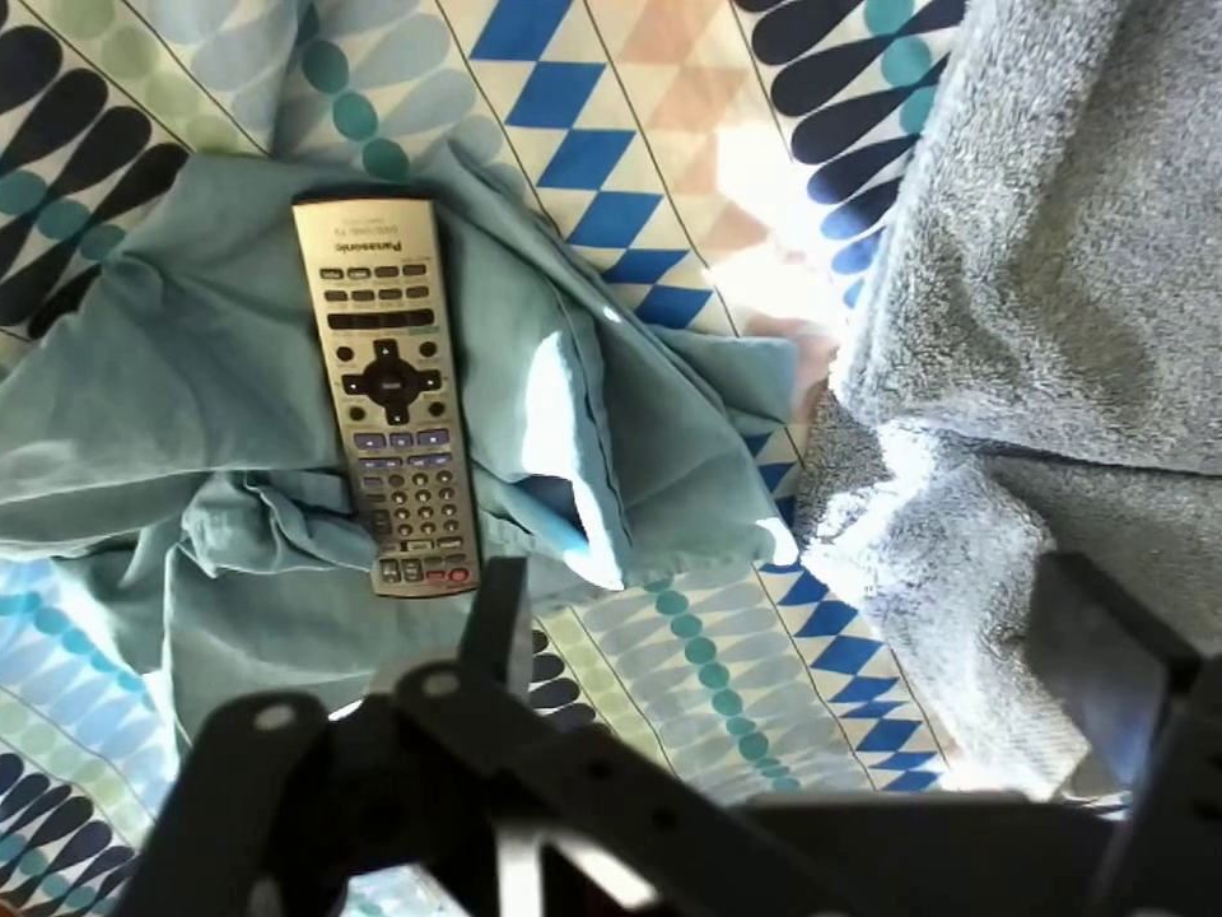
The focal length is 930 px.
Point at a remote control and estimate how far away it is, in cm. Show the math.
Position in the image: (368, 243)
Edges: (334, 404), (456, 385)
Span in the image = √((456 - 334)² + (404 - 385)²) = 123 px
True span ≈ 4.9 cm
Depth = focal length · true span / span in the image = 930 · 4.9 / 123 = 37.0 cm
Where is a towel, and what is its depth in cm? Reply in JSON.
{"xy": [130, 456], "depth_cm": 33.9}
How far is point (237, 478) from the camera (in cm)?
37.5
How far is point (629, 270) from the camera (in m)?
0.375
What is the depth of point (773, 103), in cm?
34.1
